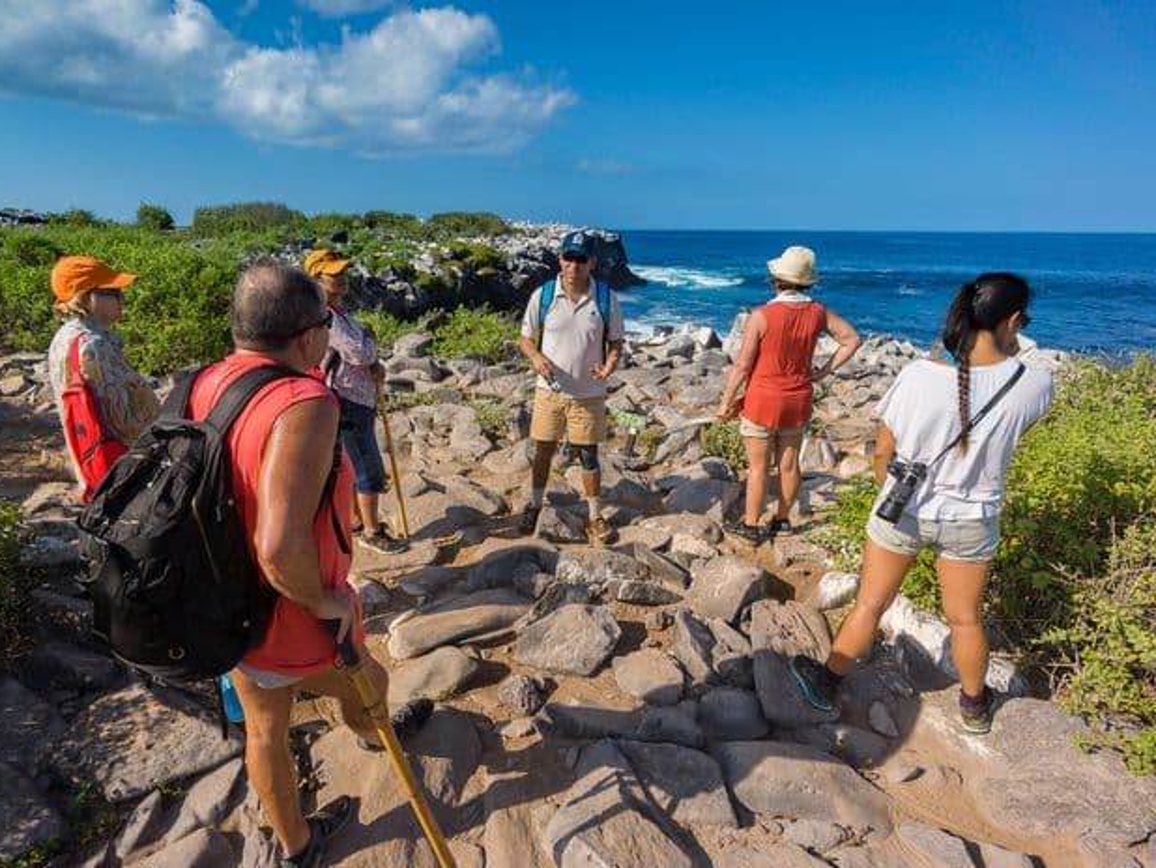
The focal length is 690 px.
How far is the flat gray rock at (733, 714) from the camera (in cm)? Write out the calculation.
Edge pixels: (699, 722), (767, 722)
Real size ≈ 35.6 cm
Size in pixels = 767 − 699 = 68 px
Distance from the camera = focal length × real size ÷ size in pixels = 690 × 35.6 ÷ 68 = 361.2 cm
